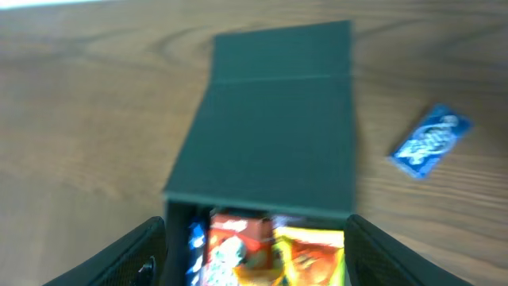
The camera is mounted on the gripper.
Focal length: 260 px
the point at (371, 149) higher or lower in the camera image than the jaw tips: higher
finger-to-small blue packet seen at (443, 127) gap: 269 mm
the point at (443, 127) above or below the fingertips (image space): above
